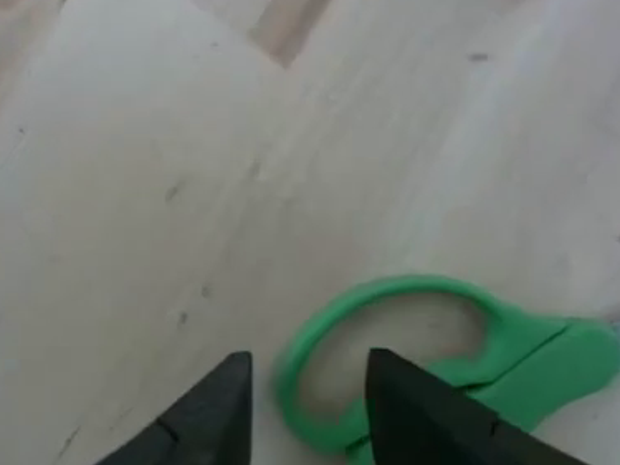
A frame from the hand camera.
Only counting the approach direction, the scissors is forward of the fingertip plane by 0.9 cm.
The lateral offset of the scissors from the gripper fingertips is 5.3 cm right.
